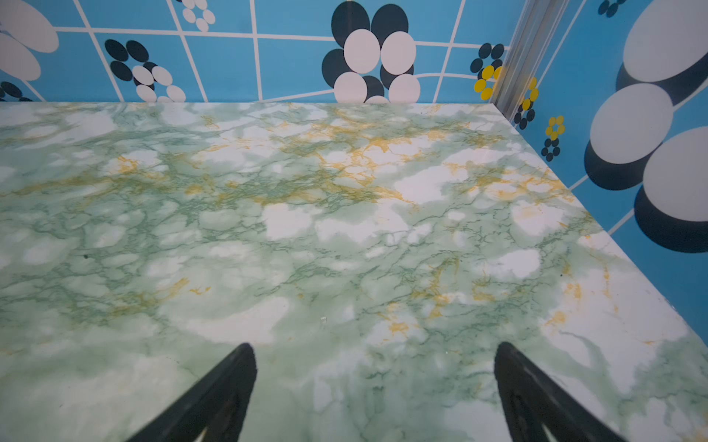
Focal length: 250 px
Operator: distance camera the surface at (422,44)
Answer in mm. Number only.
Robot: 380
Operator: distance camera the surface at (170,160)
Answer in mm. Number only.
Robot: 269
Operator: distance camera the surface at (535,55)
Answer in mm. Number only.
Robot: 374
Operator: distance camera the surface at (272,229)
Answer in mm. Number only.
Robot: 218
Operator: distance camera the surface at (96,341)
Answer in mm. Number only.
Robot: 154
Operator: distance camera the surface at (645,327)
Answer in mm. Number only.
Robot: 182
